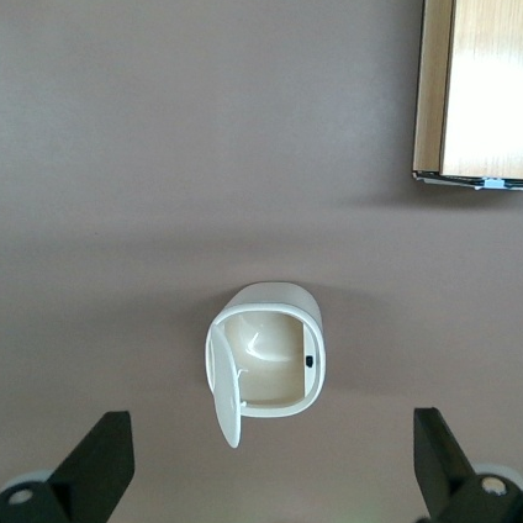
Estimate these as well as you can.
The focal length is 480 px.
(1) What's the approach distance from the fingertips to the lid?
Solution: Looks like 13.6 inches.
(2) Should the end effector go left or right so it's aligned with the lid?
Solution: I'd say left.
